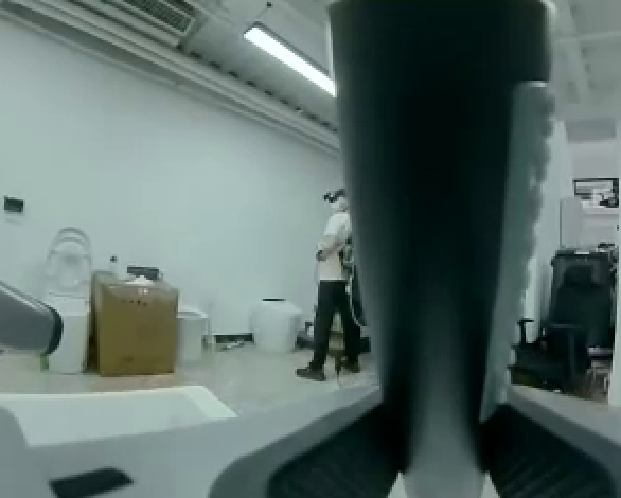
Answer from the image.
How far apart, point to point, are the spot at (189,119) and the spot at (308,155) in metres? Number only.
1.57
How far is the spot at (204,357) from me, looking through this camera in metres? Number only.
3.26
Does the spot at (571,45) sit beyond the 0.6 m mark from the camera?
Yes.
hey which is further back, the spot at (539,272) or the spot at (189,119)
spot at (189,119)
